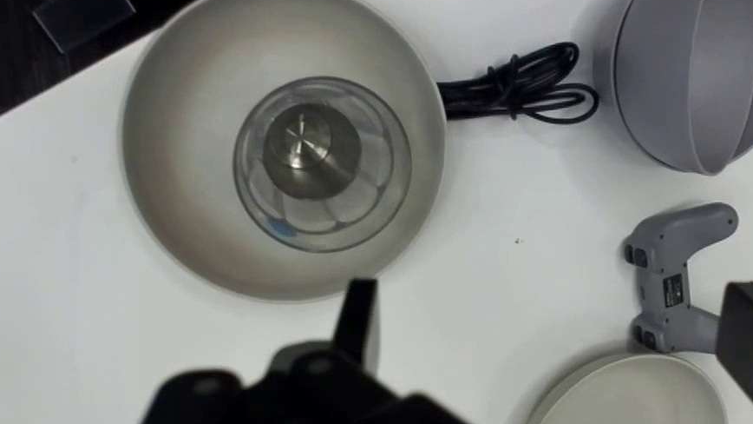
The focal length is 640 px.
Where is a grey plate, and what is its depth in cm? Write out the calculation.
Position in the image: (179, 142)
Endpoints: (167, 26), (397, 256)
Apparent size = √((397 - 167)² + (256 - 26)²) = 325 px
Actual size ≈ 22.2 cm
Distance = focal length · actual size / apparent size = 640 · 22.2 / 325 = 43.7 cm
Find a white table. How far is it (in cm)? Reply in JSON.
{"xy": [474, 212], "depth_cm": 54.2}
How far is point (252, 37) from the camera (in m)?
0.45
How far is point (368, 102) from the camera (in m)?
0.38
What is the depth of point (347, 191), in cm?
40.1
